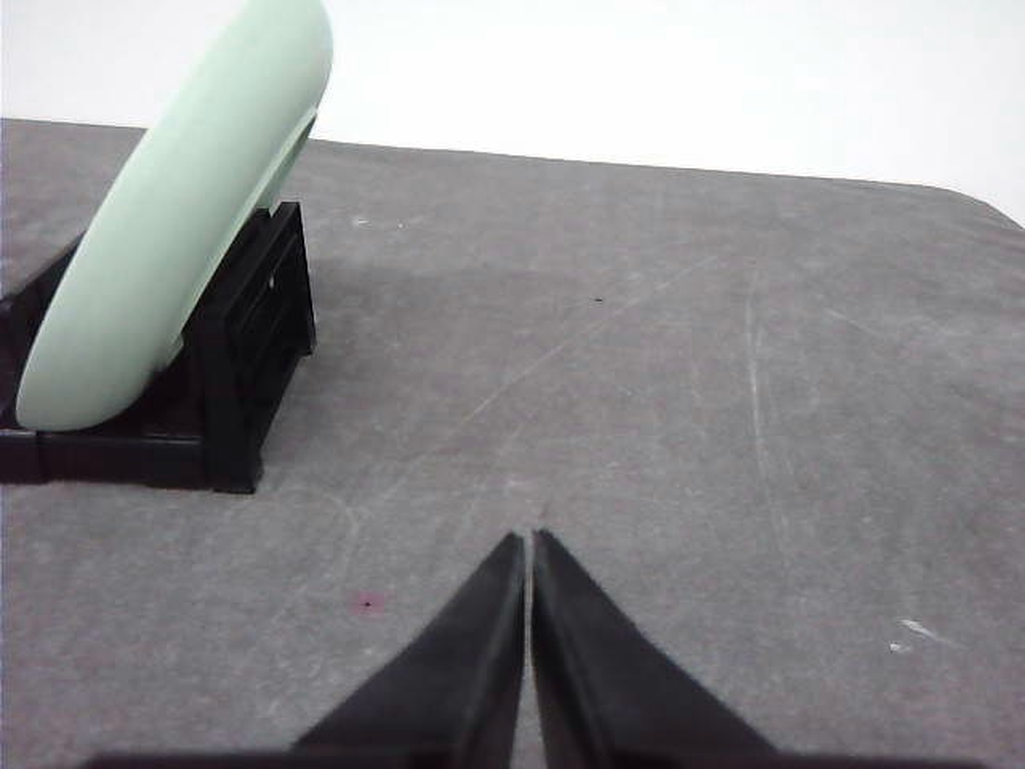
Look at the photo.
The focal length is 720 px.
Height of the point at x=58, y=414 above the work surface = 0.054 metres
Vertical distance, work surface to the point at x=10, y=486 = 0.000 metres
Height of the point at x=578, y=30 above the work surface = 0.110 metres
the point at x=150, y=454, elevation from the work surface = 0.016 metres
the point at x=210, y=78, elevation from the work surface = 0.156 metres
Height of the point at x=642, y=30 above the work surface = 0.114 metres
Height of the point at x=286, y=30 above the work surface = 0.165 metres
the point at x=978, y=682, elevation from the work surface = 0.000 metres
